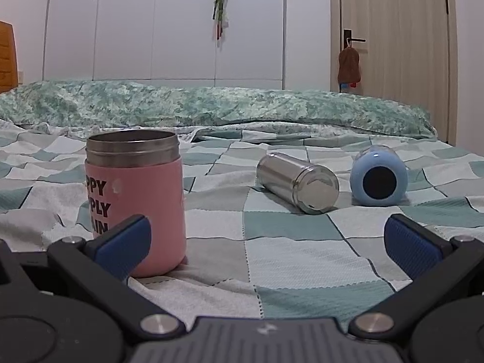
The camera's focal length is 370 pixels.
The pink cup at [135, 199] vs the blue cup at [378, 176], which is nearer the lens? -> pink cup
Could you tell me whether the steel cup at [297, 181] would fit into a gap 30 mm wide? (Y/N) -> N.
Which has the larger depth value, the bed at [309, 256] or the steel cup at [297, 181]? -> steel cup
